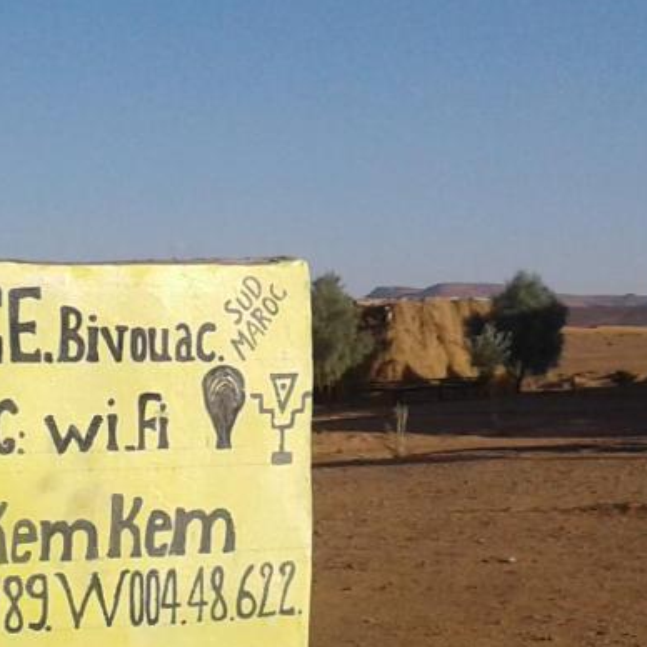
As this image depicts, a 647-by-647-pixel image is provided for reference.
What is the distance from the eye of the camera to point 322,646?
12.1m

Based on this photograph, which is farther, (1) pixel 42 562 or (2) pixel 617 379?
(2) pixel 617 379

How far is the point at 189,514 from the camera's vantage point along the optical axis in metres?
6.46

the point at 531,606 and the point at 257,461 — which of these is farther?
the point at 531,606

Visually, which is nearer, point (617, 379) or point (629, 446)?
point (629, 446)

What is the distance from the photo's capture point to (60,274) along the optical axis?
20.4ft

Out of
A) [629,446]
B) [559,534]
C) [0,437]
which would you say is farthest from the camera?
[629,446]

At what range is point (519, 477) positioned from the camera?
23571mm

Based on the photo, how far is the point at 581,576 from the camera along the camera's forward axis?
15274 millimetres

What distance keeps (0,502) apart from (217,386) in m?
1.01

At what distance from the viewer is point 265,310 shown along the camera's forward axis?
669 cm

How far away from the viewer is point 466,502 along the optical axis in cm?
2104

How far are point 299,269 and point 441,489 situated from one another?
1604cm

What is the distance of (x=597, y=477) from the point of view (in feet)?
76.7

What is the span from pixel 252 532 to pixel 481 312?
47444 millimetres

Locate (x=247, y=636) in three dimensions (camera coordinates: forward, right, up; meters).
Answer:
(6.58, -0.29, -1.22)

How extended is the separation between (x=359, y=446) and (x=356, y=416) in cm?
862

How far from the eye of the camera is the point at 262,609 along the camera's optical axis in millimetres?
6619

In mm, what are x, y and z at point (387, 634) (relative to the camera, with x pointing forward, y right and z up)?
(12604, 480, -2318)

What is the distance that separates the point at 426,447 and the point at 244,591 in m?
23.0

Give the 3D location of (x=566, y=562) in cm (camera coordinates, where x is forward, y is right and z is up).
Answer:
(1609, 228, -226)

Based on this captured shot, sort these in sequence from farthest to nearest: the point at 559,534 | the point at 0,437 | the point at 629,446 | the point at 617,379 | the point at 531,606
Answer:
the point at 617,379 > the point at 629,446 > the point at 559,534 > the point at 531,606 > the point at 0,437

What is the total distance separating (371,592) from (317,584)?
0.71m
